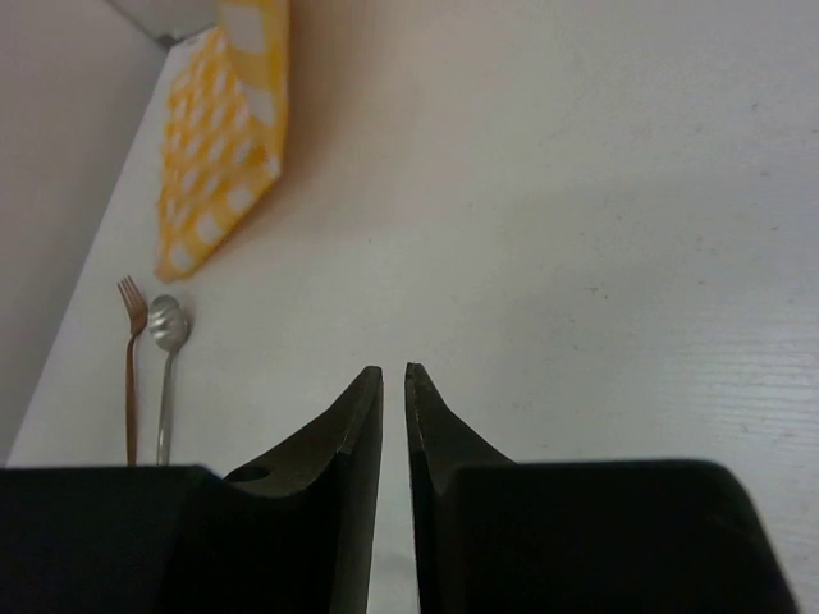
> If you read the photo like a line of English text, does the fork at pixel (128, 360) come after or before the middle?
before
> Should someone behind the camera, looking the same way, grab the fork at pixel (128, 360) with their right or left hand to avoid reaching across their body?
left
